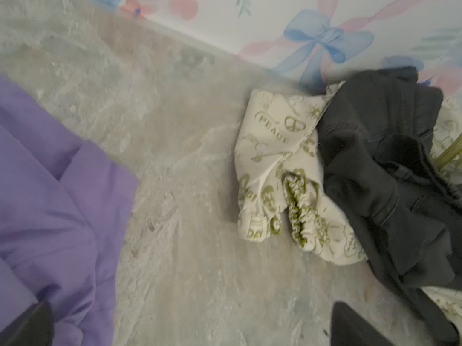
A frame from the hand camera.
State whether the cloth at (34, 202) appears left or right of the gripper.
left

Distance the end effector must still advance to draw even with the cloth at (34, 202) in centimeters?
11.2

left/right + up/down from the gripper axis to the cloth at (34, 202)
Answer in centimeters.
left: 11.1 and down: 3.5

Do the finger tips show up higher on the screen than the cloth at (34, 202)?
no

